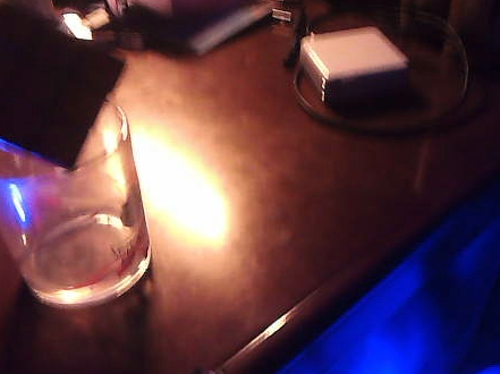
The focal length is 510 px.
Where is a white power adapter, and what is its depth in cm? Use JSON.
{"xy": [354, 66], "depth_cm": 44.8}
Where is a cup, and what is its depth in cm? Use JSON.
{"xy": [71, 224], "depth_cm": 25.3}
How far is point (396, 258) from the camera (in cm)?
31.4
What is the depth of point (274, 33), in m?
0.582
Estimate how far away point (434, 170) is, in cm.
37.6
